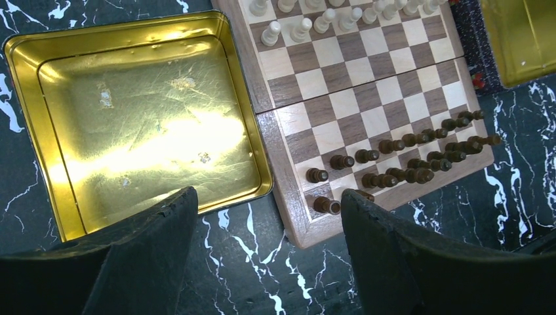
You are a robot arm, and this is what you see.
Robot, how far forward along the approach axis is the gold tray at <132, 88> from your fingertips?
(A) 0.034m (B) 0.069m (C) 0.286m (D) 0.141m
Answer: (D) 0.141m
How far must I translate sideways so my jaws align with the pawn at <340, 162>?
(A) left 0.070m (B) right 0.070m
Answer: (B) right 0.070m
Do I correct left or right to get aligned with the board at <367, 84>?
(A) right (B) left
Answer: (A) right
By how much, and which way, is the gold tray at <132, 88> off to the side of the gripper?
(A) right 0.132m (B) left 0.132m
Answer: (B) left 0.132m
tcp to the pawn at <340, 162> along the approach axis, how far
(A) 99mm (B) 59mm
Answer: (A) 99mm
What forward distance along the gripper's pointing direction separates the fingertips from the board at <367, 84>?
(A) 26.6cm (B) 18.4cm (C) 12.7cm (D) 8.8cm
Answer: (B) 18.4cm
